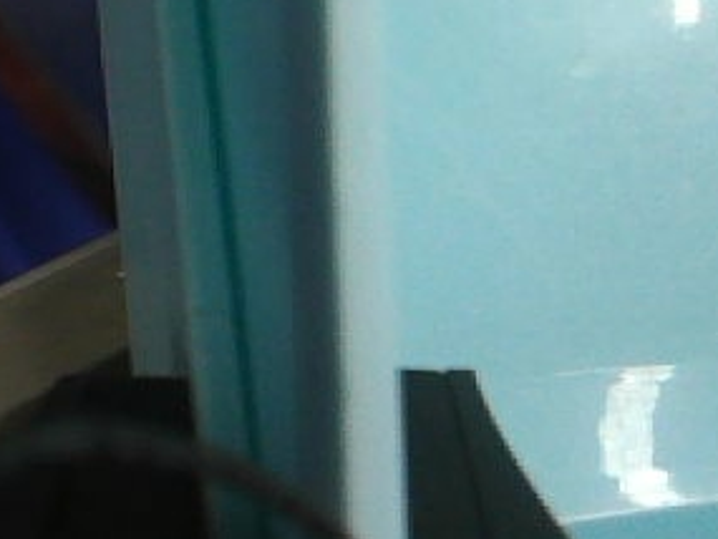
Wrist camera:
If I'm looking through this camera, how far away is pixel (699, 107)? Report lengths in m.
~0.167 m.

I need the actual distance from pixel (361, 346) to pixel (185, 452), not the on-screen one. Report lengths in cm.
~1.9 cm.

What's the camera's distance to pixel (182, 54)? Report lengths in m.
~0.087 m.

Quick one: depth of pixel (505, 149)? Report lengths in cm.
~15.8 cm.

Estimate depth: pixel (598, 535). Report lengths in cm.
~18.5 cm.

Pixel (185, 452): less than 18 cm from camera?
Yes.

